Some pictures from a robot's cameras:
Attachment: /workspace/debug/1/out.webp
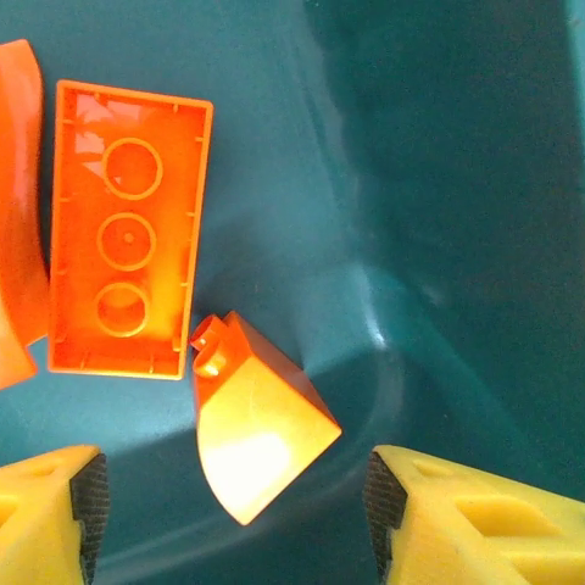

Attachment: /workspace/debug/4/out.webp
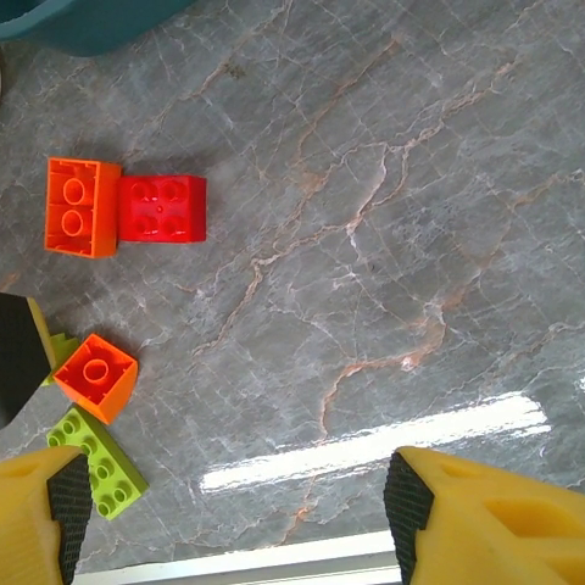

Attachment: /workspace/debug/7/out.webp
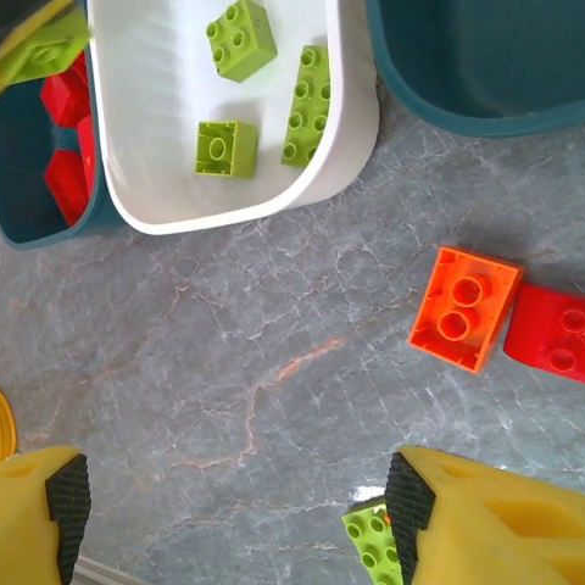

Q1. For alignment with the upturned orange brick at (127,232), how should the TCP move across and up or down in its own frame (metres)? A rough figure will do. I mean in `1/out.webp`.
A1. left: 0.02 and up: 0.04

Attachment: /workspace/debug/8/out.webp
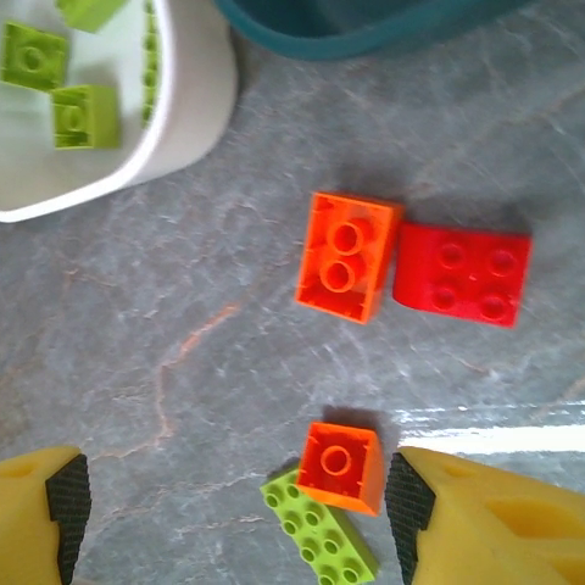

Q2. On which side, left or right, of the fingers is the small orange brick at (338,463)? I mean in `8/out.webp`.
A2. right

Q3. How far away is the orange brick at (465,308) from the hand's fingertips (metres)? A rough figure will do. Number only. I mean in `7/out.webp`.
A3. 0.15

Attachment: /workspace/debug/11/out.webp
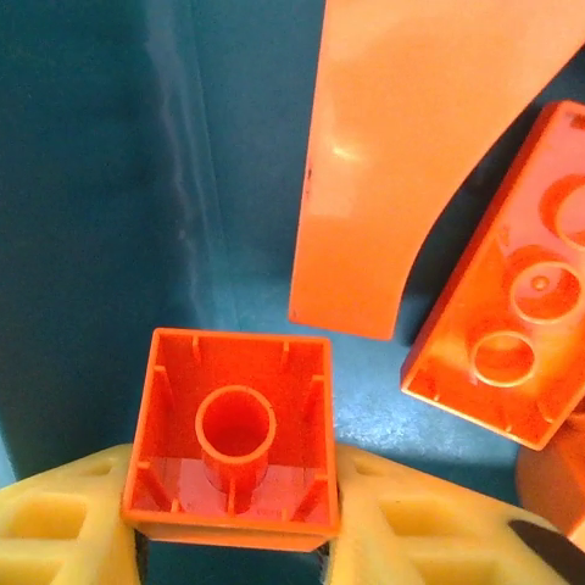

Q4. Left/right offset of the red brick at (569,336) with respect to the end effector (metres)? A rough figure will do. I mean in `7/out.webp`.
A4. right: 0.13

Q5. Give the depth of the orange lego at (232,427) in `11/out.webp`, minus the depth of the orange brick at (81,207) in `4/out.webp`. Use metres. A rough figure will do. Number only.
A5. -0.15

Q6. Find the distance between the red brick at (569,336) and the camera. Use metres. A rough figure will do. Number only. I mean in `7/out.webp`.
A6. 0.18

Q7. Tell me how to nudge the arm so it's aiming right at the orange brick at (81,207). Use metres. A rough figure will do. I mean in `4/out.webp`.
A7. left: 0.08 and up: 0.00

